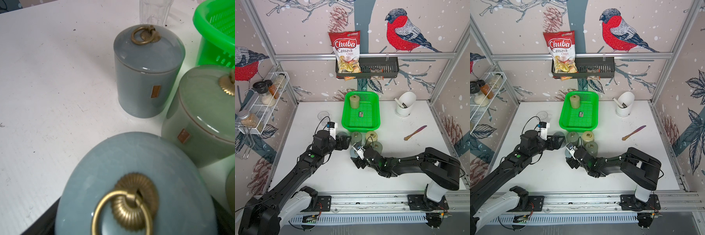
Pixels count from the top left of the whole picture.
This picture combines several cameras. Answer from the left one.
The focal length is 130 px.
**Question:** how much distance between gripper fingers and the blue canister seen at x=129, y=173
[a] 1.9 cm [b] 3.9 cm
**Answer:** [b] 3.9 cm

